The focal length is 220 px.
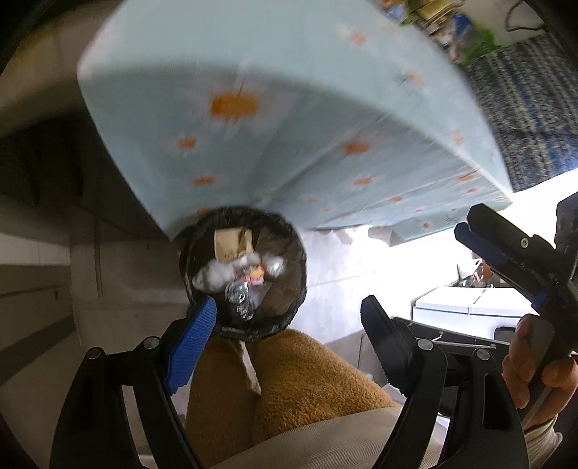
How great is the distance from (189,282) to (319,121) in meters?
0.336

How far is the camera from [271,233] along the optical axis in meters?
0.466

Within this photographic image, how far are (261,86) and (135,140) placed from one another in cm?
8.4

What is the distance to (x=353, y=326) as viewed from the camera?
1.173 metres

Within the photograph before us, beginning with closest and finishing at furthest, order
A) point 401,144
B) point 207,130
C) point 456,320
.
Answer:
1. point 207,130
2. point 401,144
3. point 456,320

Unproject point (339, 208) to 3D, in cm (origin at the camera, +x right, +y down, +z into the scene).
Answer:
(9.1, -6.0, 39.9)

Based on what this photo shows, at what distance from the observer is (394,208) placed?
0.427 metres

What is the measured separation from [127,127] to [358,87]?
13.2cm

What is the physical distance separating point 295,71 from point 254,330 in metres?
0.408

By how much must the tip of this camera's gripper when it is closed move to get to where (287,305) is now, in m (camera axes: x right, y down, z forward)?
(-0.006, 0.098, 0.322)

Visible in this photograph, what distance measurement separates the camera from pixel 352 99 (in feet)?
0.330

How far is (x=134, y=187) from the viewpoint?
0.165 meters

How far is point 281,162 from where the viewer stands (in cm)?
19.1

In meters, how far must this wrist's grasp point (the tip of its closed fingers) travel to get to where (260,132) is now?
0.107

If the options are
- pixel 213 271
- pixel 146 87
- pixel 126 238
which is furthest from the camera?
pixel 126 238

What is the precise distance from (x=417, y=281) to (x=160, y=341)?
1.737m

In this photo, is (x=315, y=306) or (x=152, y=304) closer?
(x=152, y=304)

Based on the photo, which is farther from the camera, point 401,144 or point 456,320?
point 456,320

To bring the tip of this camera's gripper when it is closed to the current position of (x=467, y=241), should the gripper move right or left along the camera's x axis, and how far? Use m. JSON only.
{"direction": "right", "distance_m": 0.156}

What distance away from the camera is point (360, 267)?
1.229 m

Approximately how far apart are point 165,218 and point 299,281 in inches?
11.26

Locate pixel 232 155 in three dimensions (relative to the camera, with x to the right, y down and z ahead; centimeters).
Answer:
(-4.6, -6.8, 16.4)

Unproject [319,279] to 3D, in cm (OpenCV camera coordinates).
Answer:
(14.7, 19.2, 110.6)

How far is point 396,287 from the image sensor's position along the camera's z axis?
1.350 metres

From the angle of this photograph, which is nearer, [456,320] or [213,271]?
[213,271]

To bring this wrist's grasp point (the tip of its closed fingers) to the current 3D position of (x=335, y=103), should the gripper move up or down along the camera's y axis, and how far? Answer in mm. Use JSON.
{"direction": "up", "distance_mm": 110}

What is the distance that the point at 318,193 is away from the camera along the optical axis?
30.2cm
